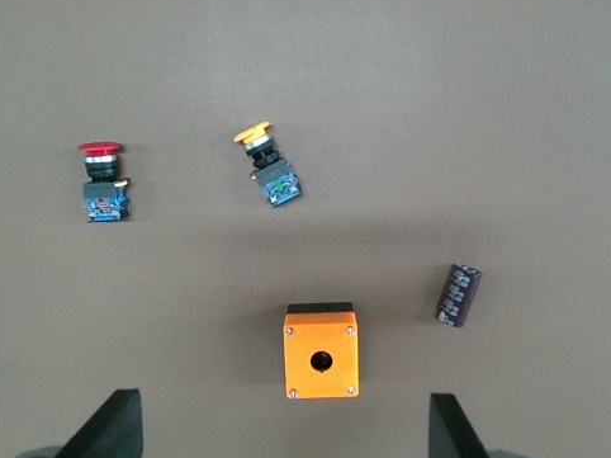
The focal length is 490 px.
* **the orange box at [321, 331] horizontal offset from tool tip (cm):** 1.2 to the right
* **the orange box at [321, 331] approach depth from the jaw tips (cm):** 30.6
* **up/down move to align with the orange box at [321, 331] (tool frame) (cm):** 7.8 down
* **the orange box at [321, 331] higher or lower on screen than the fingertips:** higher
